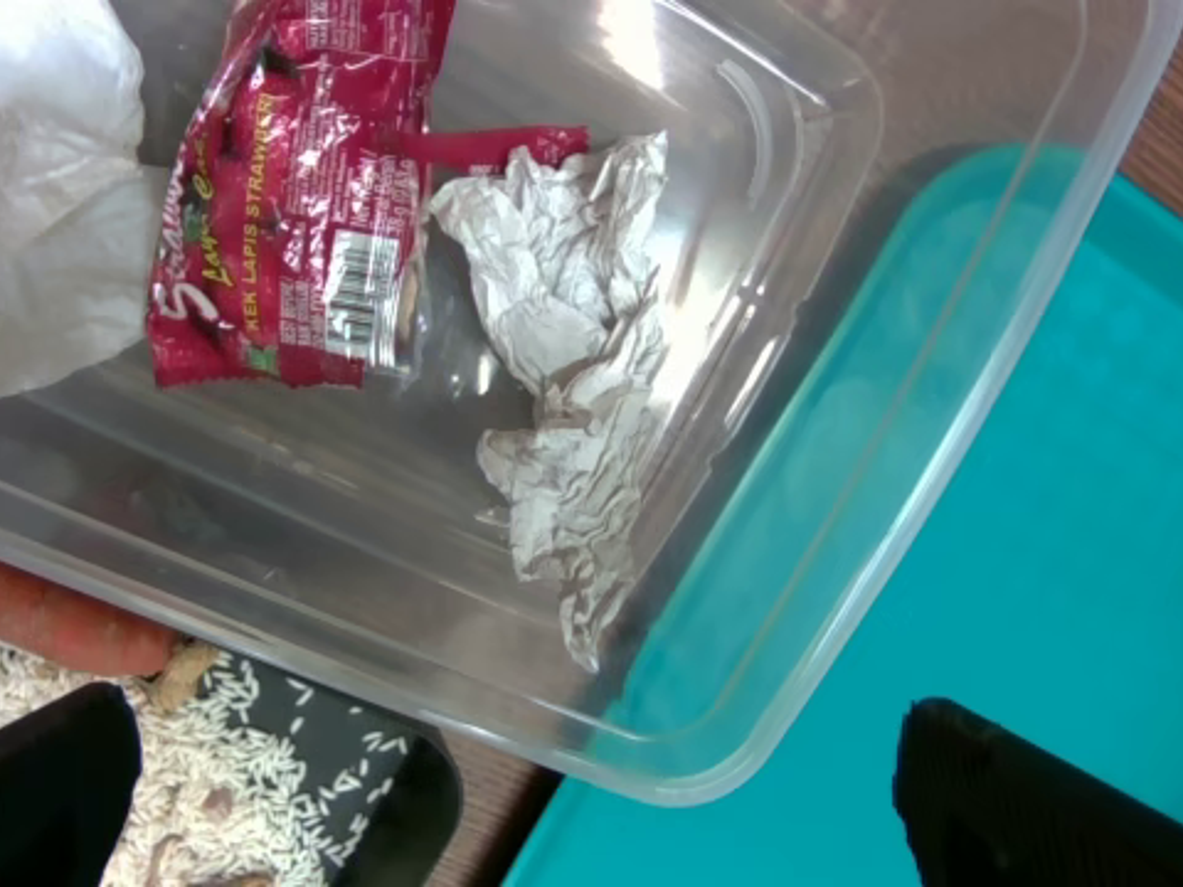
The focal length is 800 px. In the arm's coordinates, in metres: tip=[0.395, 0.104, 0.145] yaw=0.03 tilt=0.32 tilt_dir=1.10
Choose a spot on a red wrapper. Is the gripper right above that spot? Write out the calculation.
Red wrapper: pixel (284, 291)
Where the gripper would land: (440, 474)
Error right in the image ≈ -0.040 m
Error up in the image ≈ 0.053 m
Image right, in the arm's axes = (cos(yaw), sin(yaw)) = (cos(0.03), sin(0.03)) = (1.000, 0.030)
Image up, in the arm's axes = (-sin(yaw), cos(yaw)) = (-0.030, 1.000)
Move = error right × image right + error up × image up = -0.040 × (1.000, 0.030) + 0.053 × (-0.030, 1.000) = (-0.042, 0.052) m
New position = tip + move = (0.395, 0.104) + (-0.042, 0.052) = (0.353, 0.156) m
Length of the move = √((-0.042)² + 0.052²) = 0.067 m
Lined up (within 0.02 m)? 0.067 ≥ 0.02, so no
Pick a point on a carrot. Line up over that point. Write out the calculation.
Carrot: pixel (28, 612)
Where the gripper would land: (440, 474)
Error right in the image ≈ -0.108 m
Error up in the image ≈ -0.029 m
Image right, in the arm's axes = (cos(yaw), sin(yaw)) = (cos(0.03), sin(0.03)) = (1.000, 0.030)
Image up, in the arm's axes = (-sin(yaw), cos(yaw)) = (-0.030, 1.000)
Move = error right × image right + error up × image up = -0.108 × (1.000, 0.030) + (-0.029) × (-0.030, 1.000) = (-0.107, -0.032) m
New position = tip + move = (0.395, 0.104) + (-0.107, -0.032) = (0.288, 0.072) m
Length of the move = √((-0.107)² + (-0.032)²) = 0.112 m
Lined up before moving (within 0.02 m)? 0.112 ≥ 0.02, so no
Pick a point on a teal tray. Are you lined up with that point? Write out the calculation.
Teal tray: pixel (1090, 607)
Where the gripper would land: (440, 474)
Error right in the image ≈ 0.230 m
Error up in the image ≈ -0.055 m
Image right, in the arm's axes = (cos(yaw), sin(yaw)) = (cos(0.03), sin(0.03)) = (1.000, 0.030)
Image up, in the arm's axes = (-sin(yaw), cos(yaw)) = (-0.030, 1.000)
Move = error right × image right + error up × image up = 0.230 × (1.000, 0.030) + (-0.055) × (-0.030, 1.000) = (0.232, -0.048) m
New position = tip + move = (0.395, 0.104) + (0.232, -0.048) = (0.627, 0.056) m
Length of the move = √(0.232² + (-0.048)²) = 0.237 m
Lined up (within 0.02 m)? 0.237 ≥ 0.02, so no
